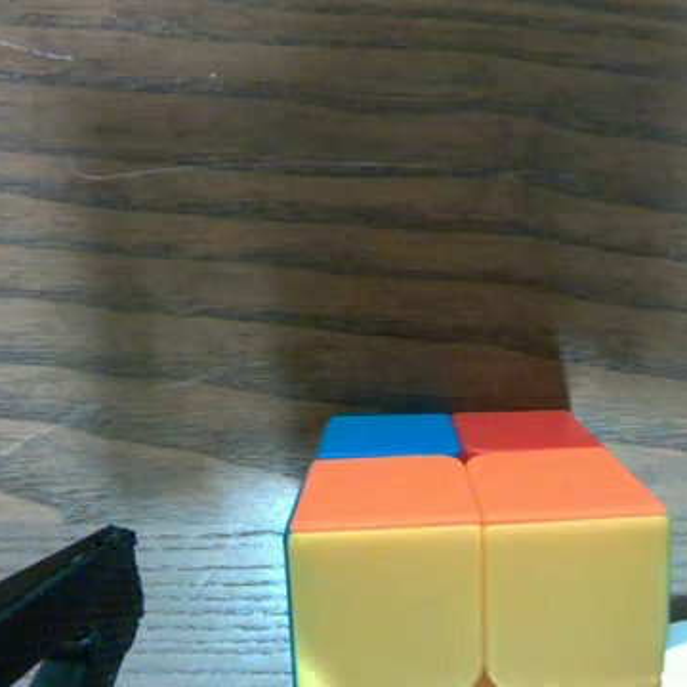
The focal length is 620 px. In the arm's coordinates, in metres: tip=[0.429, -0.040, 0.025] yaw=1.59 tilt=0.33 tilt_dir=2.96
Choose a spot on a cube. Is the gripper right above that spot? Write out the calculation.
Cube: at (476, 554)
Spot straight below the gripper: (422, 563)
Offset right in the picture ≈ 0.005 m
Offset up in the picture ≈ 0.009 m
Picture right, in the arm's axes = (cos(yaw), sin(yaw)) = (cos(1.59), sin(1.59)) = (-0.019, 1.000)
Picture up, in the arm's axes = (-sin(yaw), cos(yaw)) = (-1.000, -0.019)
Move = offset right * picture right + offset up * picture up = 0.005 * (-0.019, 1.000) + 0.009 * (-1.000, -0.019) = (-0.009, 0.005) m
Target = tip + move = (0.429, -0.040) + (-0.009, 0.005) = (0.420, -0.035) m
Length of the move = sqrt((-0.009)^2 + 0.005^2) = 0.010 m
Lined up (within 0.02 m)? 0.010 < 0.02, so yes
